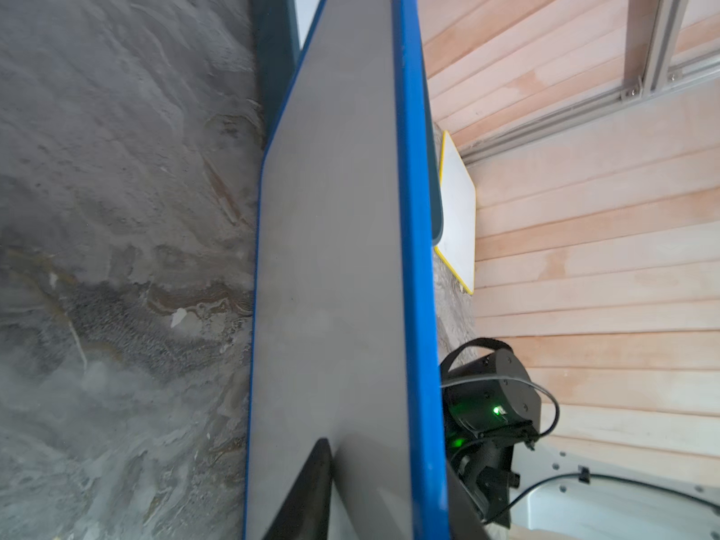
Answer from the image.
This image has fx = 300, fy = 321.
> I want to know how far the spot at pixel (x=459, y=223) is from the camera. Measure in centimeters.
approx. 65.5 centimeters
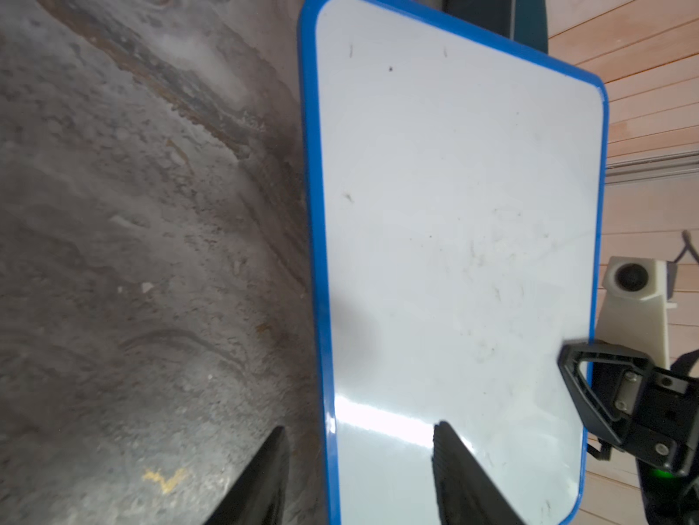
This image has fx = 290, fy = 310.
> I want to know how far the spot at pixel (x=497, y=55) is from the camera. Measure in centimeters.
approx. 12.7 centimeters
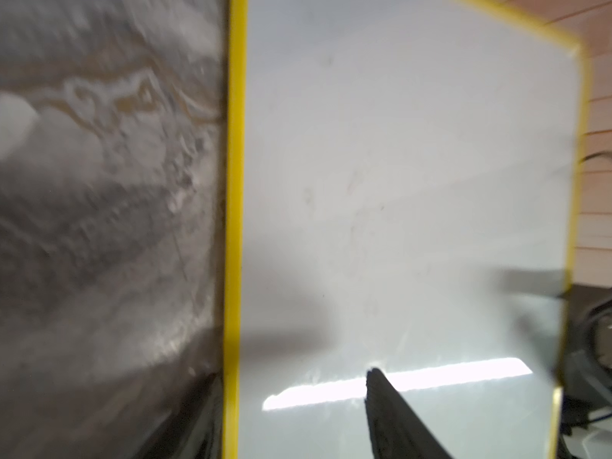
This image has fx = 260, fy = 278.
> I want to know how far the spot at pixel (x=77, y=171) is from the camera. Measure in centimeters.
approx. 6.0 centimeters
